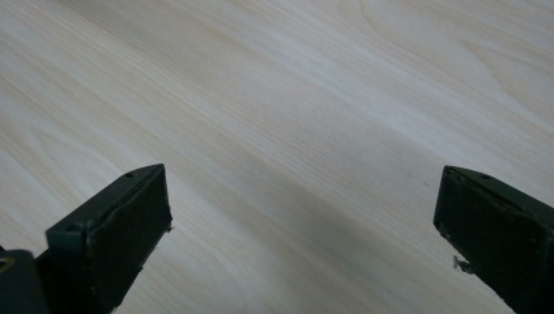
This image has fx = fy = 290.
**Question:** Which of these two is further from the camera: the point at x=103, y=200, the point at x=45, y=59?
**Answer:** the point at x=45, y=59

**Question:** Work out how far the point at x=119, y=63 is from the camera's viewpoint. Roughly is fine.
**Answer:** 0.19 meters

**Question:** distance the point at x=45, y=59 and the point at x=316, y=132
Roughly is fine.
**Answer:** 0.20 meters

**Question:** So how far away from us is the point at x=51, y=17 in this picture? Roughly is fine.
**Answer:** 0.20 meters

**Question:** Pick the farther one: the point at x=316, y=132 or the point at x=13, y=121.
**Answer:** the point at x=13, y=121

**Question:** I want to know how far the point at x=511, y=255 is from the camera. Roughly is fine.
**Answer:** 0.07 meters

